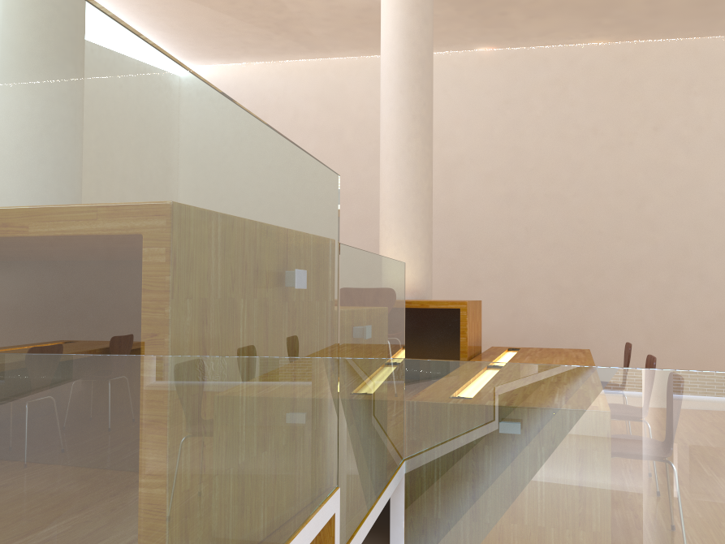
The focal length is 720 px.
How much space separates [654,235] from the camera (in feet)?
22.1

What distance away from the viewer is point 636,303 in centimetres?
677

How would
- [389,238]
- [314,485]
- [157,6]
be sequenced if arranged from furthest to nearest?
[157,6]
[389,238]
[314,485]

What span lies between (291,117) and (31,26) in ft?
24.1

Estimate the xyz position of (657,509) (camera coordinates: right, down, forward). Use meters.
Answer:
(1.01, 0.81, 2.48)

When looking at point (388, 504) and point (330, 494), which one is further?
point (388, 504)

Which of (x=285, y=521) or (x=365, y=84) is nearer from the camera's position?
(x=285, y=521)

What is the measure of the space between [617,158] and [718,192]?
94cm

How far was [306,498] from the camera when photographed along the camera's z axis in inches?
58.6

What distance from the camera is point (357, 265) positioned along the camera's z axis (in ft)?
6.49

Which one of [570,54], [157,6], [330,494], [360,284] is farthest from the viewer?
[570,54]

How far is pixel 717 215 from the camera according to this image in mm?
6606

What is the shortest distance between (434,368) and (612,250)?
4616mm

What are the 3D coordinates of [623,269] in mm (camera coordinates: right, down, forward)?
(2458, -27, 6812)

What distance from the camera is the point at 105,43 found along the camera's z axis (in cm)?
74

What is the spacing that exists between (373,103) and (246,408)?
22.0 ft

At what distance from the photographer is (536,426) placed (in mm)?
2629

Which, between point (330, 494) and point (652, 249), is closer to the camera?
point (330, 494)

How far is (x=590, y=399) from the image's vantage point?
2.57m

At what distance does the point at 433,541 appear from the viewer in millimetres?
2748

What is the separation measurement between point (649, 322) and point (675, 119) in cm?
190

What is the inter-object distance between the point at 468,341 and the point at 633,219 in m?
2.94

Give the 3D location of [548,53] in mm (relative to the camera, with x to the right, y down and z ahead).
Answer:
(1817, -2139, 7068)
